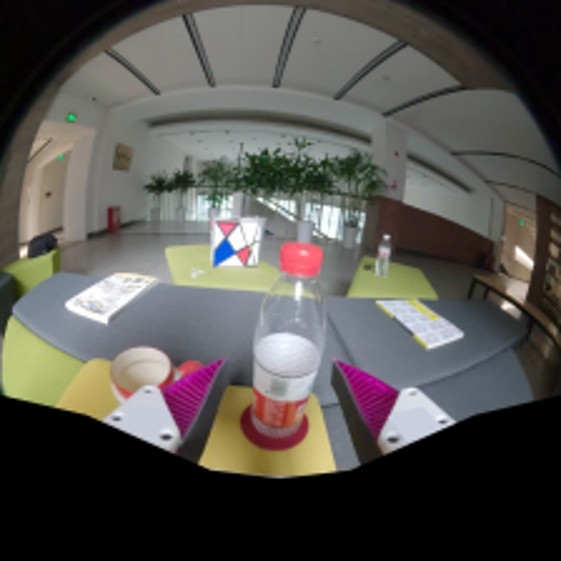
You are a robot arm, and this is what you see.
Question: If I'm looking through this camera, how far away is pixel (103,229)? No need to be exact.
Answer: 12 feet.

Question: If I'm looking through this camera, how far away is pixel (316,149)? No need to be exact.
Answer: 22 feet.

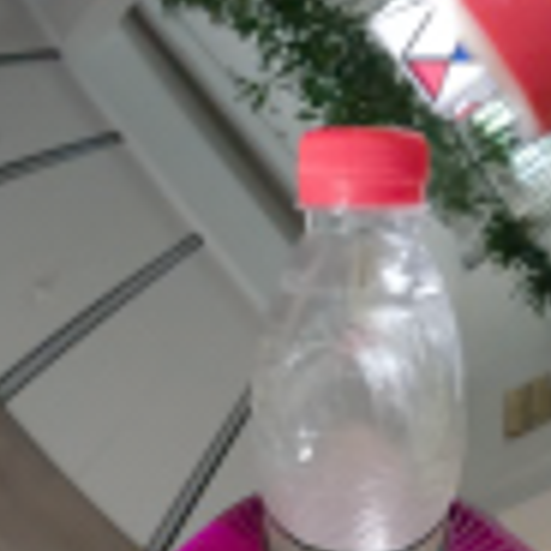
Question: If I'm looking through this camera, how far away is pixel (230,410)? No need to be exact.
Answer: 12 feet.

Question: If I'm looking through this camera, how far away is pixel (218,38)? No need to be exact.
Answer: 24 feet.

